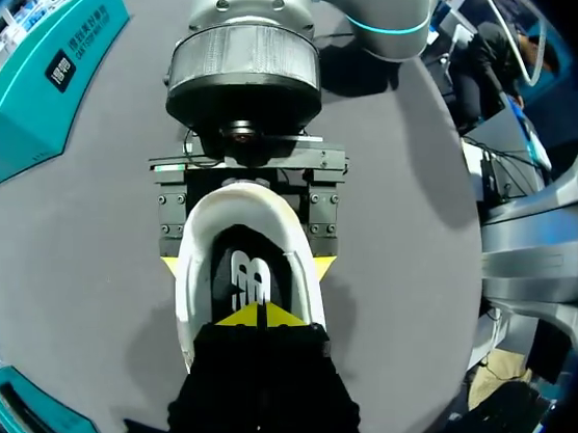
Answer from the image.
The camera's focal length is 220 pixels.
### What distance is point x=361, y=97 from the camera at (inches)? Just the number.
9.7

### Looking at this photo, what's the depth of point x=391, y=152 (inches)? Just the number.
9.4

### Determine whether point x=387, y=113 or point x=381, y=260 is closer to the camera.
point x=381, y=260

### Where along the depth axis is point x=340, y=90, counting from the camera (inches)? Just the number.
9.6

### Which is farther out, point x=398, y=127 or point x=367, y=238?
point x=398, y=127

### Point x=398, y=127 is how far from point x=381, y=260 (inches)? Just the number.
6.8

